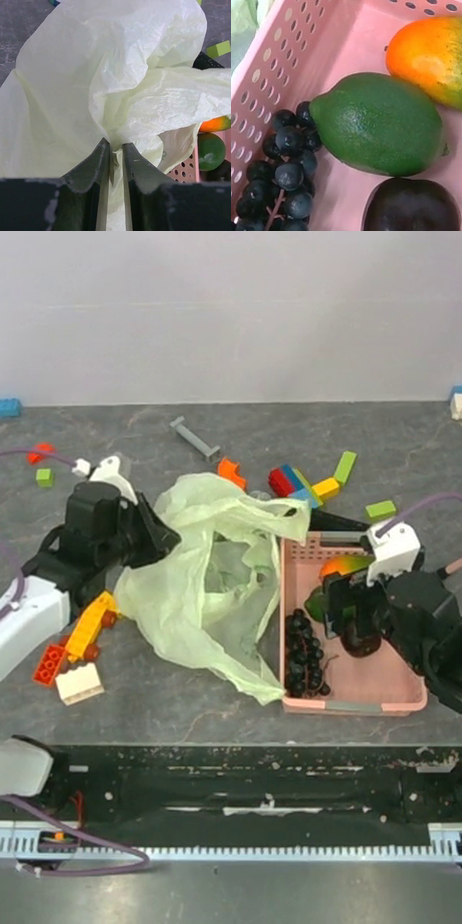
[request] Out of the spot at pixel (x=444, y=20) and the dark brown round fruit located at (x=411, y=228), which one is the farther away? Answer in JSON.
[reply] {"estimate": "spot at pixel (x=444, y=20)"}
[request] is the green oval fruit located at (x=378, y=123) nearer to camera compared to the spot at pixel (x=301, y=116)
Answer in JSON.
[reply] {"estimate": true}
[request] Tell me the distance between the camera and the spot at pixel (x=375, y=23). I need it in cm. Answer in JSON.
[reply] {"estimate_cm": 34.1}
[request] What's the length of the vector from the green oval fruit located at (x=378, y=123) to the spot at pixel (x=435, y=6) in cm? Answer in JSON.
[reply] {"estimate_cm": 10.5}
